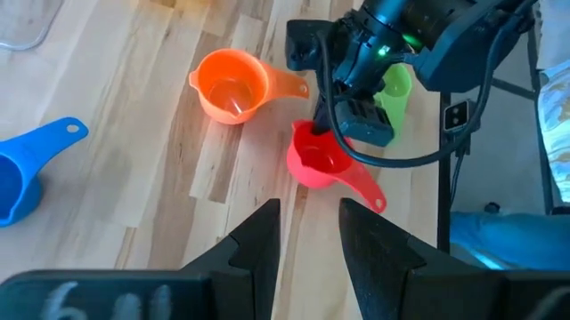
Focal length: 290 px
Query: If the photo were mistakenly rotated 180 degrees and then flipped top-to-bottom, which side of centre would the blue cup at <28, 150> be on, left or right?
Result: Right
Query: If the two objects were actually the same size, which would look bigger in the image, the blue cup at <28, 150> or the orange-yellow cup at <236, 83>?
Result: The blue cup
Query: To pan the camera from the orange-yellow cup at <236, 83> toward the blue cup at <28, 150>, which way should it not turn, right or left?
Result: Right
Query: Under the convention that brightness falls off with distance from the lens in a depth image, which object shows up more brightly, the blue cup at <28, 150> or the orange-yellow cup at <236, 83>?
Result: The blue cup
